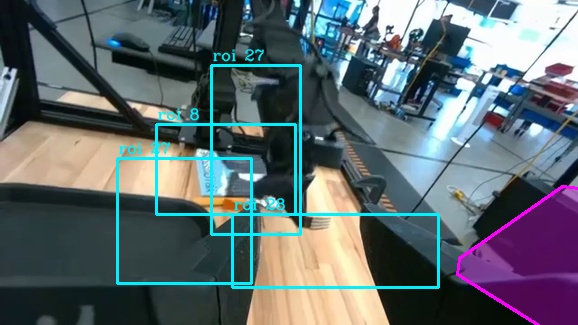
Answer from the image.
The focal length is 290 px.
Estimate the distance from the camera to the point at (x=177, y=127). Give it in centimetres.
73.5 centimeters.
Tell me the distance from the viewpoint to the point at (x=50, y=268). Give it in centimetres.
36.6 centimeters.
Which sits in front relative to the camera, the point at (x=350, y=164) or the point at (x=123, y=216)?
The point at (x=123, y=216).
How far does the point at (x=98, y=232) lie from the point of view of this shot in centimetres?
43.1 centimeters.
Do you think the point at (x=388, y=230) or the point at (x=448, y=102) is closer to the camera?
The point at (x=388, y=230).
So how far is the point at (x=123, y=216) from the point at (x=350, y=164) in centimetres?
58.7 centimeters.
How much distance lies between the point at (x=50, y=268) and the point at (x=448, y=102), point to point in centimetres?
589.0 centimeters.
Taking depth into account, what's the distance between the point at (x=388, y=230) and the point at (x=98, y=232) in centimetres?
47.0 centimeters.
